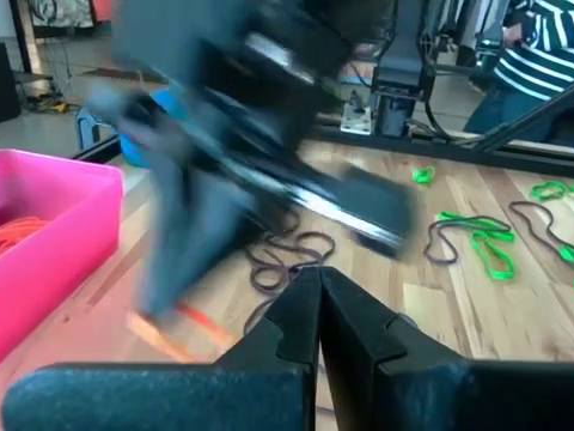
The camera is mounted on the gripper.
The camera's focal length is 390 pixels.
Which is nearer to the camera, would you say: the point at (72, 121) or the point at (489, 165)?
point at (489, 165)
From the camera's point of view, which is nearer: the point at (113, 145) or the point at (71, 44)?
point at (113, 145)
How far are the point at (124, 316) and the point at (113, 145) from each other in m?
0.306
The point at (361, 181) and the point at (124, 316): which one is nearer to the camera?
point at (361, 181)
does the point at (121, 359) sit further than 0.5m away from the lens
no
